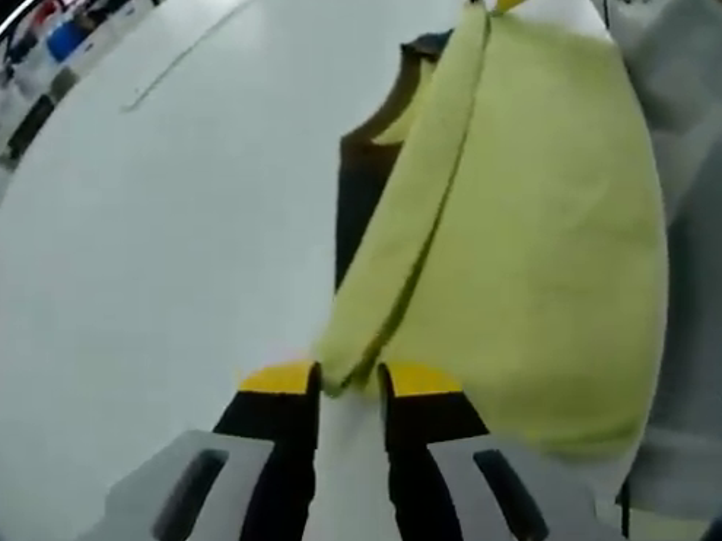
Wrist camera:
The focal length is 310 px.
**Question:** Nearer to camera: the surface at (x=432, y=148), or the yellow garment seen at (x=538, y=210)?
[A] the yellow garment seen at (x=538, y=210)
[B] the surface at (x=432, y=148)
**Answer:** [A] the yellow garment seen at (x=538, y=210)

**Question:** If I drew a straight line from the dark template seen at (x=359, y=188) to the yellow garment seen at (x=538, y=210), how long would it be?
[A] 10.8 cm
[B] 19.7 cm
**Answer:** [A] 10.8 cm

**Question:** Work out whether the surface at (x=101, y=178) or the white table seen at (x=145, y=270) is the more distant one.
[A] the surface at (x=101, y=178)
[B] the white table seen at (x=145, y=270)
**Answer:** [A] the surface at (x=101, y=178)

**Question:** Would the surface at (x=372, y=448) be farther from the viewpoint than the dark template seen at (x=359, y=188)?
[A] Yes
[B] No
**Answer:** [B] No

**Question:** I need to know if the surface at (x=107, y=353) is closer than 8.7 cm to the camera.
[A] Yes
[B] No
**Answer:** [B] No

